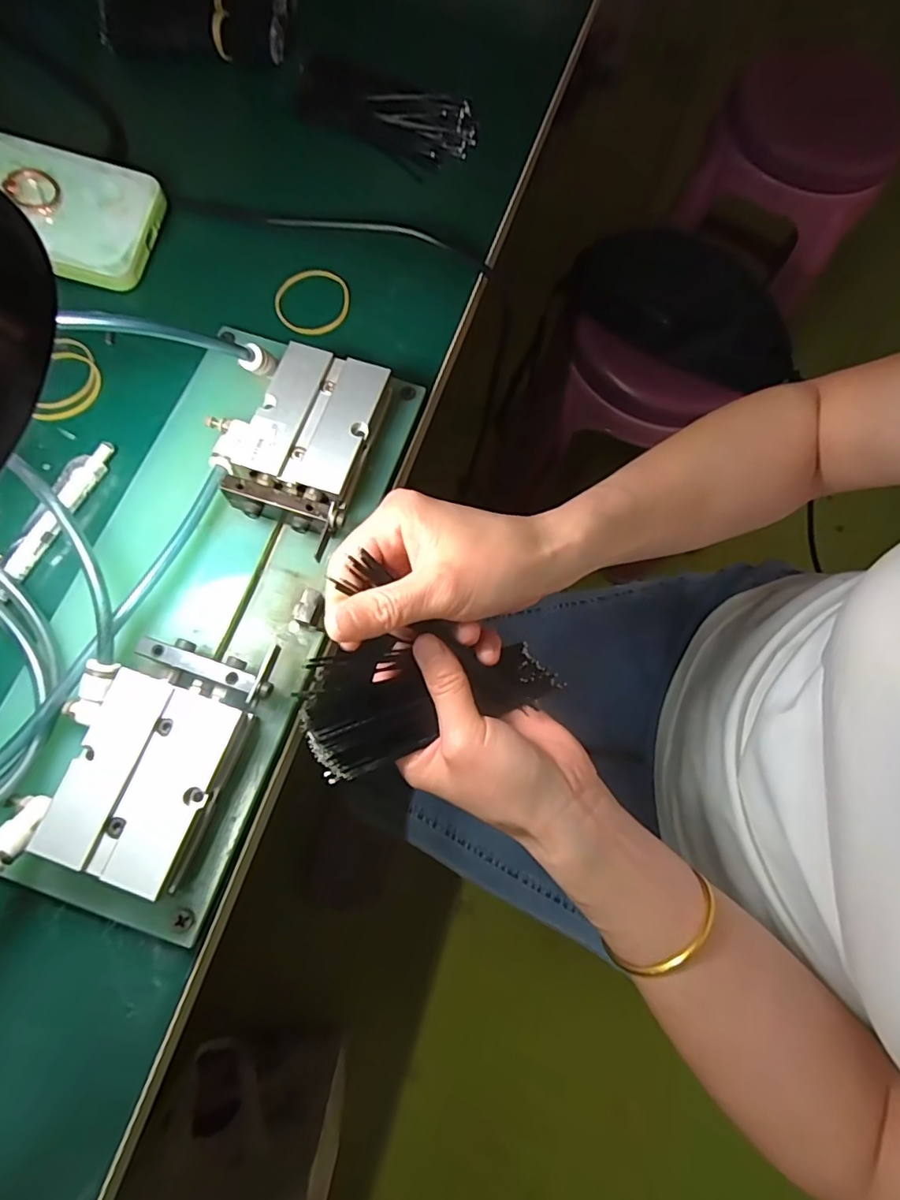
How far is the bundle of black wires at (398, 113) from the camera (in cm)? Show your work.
Opposite edges: (297, 87), (476, 145)
Physical size ≈ 12.6 cm
Size in the image = √((476 − 297)² + (145 − 87)²) = 188 px
Focal length ≈ 540 px
Distance = focal length × physical size ÷ size in the image = 540 × 12.6 ÷ 188 = 36.2 cm
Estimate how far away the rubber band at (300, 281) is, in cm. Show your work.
Opposite edges: (273, 303), (351, 303)
Physical size ≈ 4.6 cm
Size in the image = 351 − 273 = 78 px
Distance = focal length × physical size ÷ size in the image = 540 × 4.6 ÷ 78 = 31.8 cm
